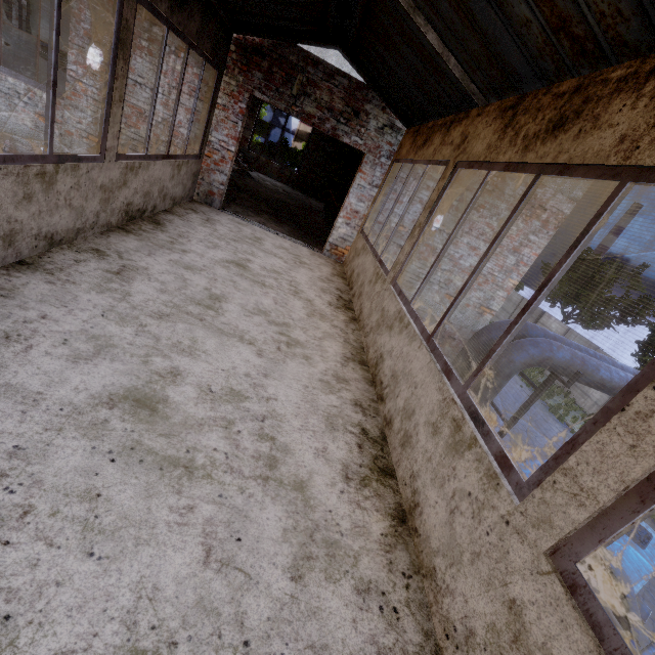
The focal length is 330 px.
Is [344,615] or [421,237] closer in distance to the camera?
[344,615]

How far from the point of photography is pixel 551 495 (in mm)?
1396

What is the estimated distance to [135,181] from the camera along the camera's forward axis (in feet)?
13.9

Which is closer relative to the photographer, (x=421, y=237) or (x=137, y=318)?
(x=137, y=318)

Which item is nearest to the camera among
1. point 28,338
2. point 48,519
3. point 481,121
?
point 48,519

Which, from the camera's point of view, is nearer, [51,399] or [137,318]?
[51,399]

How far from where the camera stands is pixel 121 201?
13.3 feet

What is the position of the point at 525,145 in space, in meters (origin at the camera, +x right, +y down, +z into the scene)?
(1.49, -1.37, 2.47)

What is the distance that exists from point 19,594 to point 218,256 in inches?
162

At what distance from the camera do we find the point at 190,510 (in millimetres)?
1694

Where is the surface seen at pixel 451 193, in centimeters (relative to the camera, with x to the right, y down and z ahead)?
(262, -282, 691)

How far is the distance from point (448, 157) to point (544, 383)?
5.33 metres

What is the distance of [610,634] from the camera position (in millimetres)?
1088

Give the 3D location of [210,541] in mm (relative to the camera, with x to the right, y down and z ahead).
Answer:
(-576, 1053, 1608)

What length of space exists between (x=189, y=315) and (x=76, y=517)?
1.97m

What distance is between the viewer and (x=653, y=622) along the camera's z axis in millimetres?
8656

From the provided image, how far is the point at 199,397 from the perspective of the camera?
2.35 meters

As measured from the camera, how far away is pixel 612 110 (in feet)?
5.98

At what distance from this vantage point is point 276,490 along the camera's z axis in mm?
1991

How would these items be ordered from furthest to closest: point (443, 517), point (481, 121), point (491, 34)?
1. point (481, 121)
2. point (491, 34)
3. point (443, 517)

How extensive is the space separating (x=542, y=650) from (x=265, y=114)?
121ft

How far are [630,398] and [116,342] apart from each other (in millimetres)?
3025

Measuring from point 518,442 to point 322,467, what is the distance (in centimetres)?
1475
